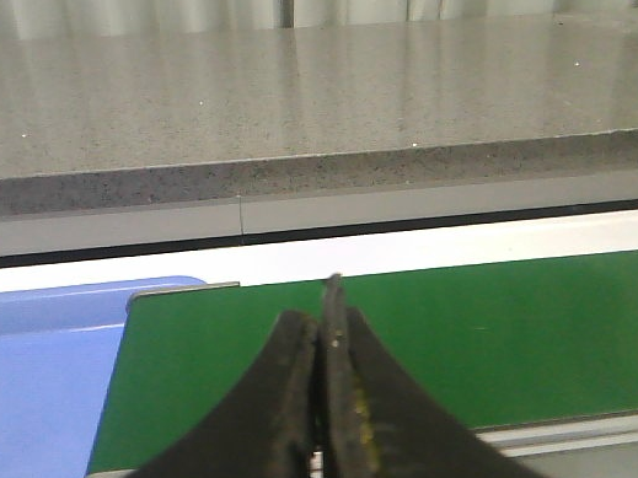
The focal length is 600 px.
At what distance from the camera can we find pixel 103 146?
61.0 cm

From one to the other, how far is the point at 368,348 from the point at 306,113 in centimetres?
61.2

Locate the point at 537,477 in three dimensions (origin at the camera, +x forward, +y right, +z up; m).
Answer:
(0.062, 0.022, -0.024)

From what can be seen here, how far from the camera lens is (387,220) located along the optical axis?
62.4cm

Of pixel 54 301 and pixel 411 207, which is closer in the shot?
pixel 54 301

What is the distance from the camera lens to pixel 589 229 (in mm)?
624

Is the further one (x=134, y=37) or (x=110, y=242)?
(x=134, y=37)

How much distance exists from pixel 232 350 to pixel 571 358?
205 millimetres

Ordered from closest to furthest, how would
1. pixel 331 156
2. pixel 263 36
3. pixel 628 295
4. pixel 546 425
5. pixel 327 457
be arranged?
pixel 327 457, pixel 546 425, pixel 628 295, pixel 331 156, pixel 263 36

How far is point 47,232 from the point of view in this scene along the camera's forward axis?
1.917 feet

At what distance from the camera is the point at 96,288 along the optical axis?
0.50 meters

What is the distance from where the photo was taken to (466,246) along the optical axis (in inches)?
23.72

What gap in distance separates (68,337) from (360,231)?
0.29 m

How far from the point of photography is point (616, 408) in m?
0.33

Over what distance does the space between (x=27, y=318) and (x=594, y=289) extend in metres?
0.43

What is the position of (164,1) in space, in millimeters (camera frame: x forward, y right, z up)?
(1058, -275, 422)

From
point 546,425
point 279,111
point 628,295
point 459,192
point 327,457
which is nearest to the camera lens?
point 327,457

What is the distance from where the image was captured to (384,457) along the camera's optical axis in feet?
0.21

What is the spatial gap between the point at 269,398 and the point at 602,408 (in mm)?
307

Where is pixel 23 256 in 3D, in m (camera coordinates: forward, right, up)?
(0.596, -0.289, -0.016)

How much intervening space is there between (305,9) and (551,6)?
1.504 ft

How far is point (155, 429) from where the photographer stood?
331 millimetres

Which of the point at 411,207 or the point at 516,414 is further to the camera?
the point at 411,207
